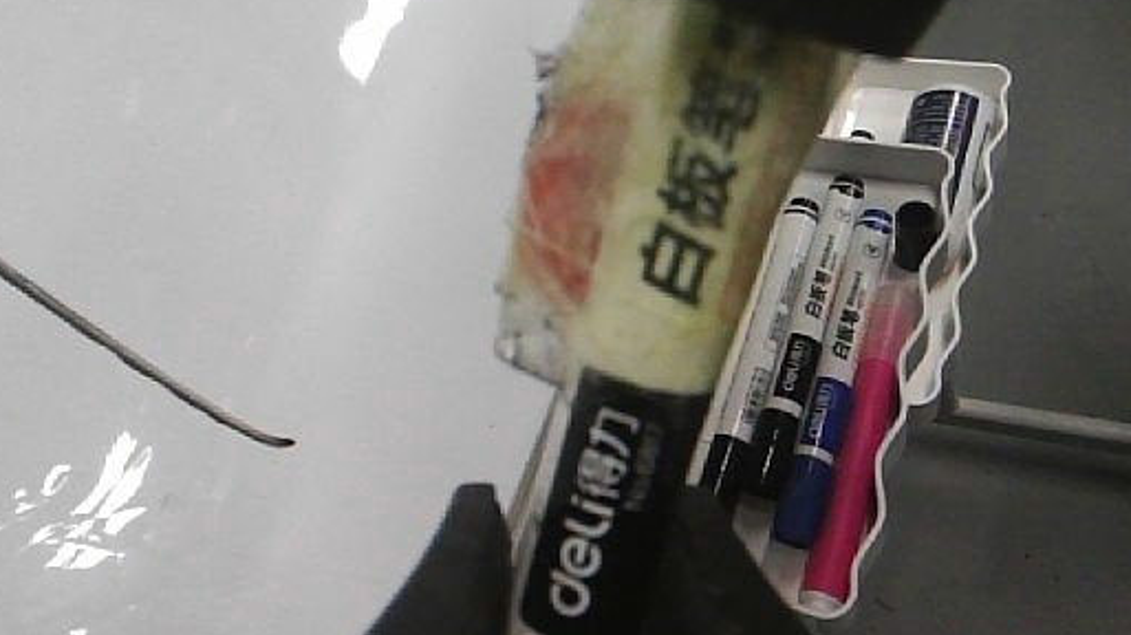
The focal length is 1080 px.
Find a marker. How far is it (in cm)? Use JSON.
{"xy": [801, 506], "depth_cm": 39.2}
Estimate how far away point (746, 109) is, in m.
0.088
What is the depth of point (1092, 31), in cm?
132.3
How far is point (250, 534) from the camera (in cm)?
25.1
